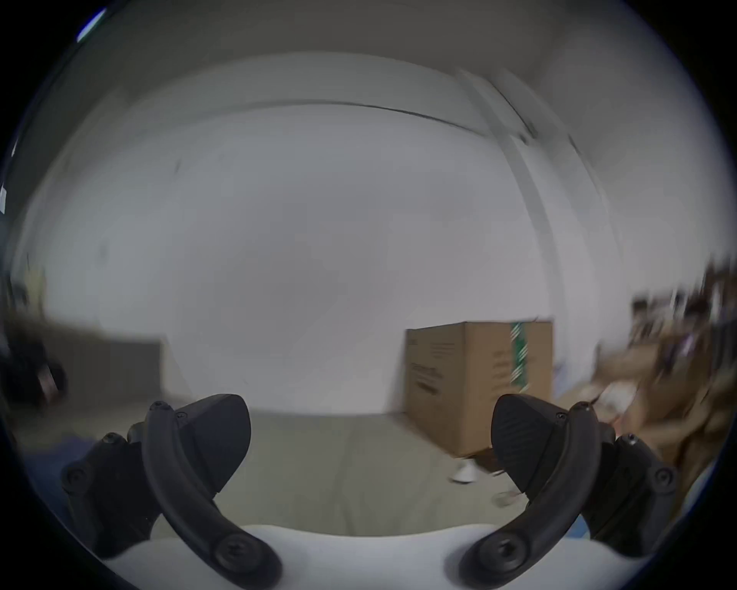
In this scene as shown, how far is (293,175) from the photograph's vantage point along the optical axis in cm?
140.5

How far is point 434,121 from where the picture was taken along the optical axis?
1.901m

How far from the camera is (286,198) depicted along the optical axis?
135.2cm

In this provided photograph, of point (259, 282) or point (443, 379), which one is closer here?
point (443, 379)

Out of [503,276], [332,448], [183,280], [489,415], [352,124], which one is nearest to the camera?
[489,415]

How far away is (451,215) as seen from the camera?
1.543 metres

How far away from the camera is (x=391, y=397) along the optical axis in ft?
3.865

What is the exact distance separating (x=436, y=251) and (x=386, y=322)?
61.7 centimetres

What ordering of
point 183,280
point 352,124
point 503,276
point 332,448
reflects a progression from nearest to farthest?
point 332,448 → point 183,280 → point 503,276 → point 352,124

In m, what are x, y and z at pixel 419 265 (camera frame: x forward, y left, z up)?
(1.393, -0.334, 0.193)

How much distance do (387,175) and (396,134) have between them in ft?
2.084

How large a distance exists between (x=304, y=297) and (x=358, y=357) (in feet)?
1.502

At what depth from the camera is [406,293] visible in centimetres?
133.5

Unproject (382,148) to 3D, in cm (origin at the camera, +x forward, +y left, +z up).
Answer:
(162.1, -12.7, 128.5)

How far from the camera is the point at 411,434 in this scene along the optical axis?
942mm

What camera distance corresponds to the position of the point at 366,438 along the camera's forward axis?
0.886 meters

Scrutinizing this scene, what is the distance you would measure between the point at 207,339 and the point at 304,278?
0.705m

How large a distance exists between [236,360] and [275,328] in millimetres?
308

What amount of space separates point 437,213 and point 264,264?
1266mm

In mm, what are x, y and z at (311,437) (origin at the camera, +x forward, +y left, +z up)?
(840, 260, -651)

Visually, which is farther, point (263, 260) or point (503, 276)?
point (503, 276)

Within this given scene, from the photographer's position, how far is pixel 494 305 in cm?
144.3
